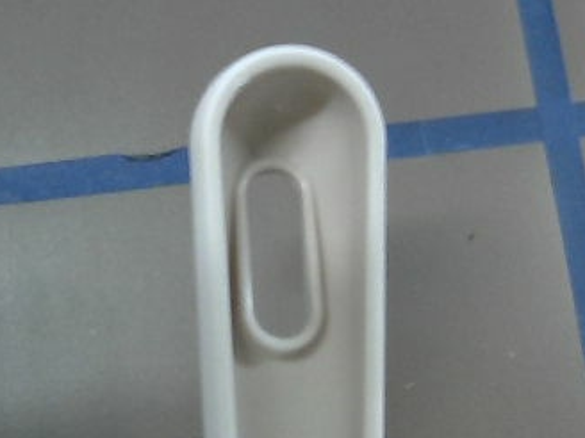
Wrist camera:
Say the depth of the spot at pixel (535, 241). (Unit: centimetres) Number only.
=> 22.7
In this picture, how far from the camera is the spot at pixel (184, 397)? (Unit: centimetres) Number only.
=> 20.9
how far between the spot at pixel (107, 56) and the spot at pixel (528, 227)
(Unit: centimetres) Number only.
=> 12.2
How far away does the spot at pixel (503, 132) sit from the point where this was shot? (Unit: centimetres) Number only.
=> 23.2
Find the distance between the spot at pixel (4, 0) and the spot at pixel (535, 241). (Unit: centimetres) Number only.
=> 15.7
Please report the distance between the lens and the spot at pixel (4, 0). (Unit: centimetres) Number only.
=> 22.7
